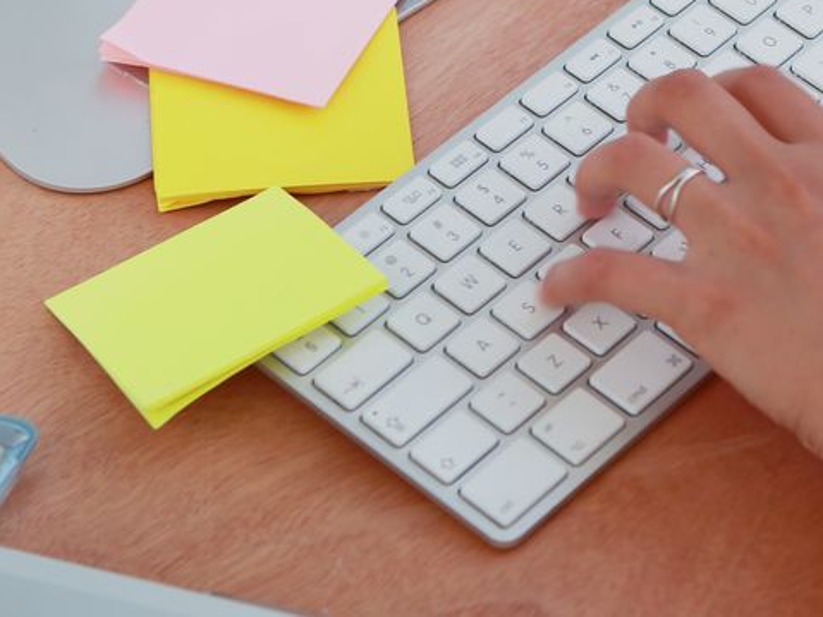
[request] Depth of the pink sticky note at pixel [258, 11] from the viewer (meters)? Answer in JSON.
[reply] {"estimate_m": 0.914}
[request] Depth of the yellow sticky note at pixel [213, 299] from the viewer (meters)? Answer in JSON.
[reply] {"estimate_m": 0.828}
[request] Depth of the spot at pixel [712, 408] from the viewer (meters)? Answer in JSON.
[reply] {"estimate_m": 0.812}
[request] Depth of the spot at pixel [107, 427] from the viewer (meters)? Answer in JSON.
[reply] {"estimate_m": 0.813}
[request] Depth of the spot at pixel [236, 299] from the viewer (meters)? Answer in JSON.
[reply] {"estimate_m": 0.827}
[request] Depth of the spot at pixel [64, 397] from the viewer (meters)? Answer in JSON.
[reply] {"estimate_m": 0.821}
